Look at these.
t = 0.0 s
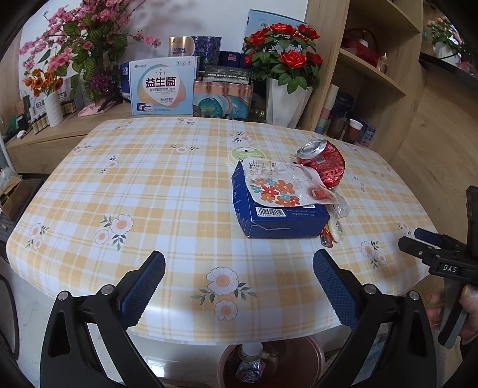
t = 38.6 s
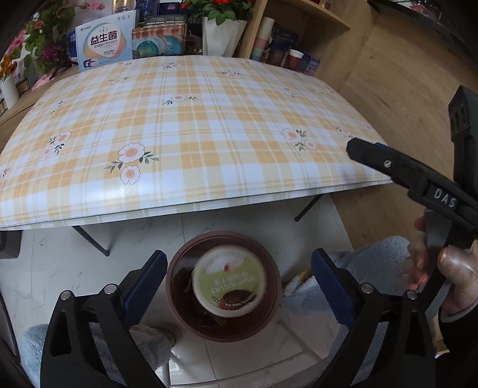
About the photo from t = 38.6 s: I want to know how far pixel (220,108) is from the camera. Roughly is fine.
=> ~310 mm.
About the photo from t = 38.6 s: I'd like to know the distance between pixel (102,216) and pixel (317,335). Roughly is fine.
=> ~802 mm.
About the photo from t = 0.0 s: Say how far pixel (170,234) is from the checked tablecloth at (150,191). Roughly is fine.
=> ~101 mm.
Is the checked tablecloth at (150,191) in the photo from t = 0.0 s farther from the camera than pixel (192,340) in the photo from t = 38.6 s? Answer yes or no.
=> No.
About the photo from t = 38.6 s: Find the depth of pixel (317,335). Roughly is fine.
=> ~532 mm.
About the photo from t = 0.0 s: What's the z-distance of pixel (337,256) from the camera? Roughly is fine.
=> ~258 mm.
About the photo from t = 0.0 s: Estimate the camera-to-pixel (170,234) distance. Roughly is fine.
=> ~246 mm.
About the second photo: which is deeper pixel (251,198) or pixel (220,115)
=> Pixel (220,115).
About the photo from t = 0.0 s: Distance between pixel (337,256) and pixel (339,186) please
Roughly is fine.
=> ~205 mm.
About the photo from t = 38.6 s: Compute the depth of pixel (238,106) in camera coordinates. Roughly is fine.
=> ~330 mm.
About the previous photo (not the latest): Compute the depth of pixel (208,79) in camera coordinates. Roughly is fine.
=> ~602 mm.
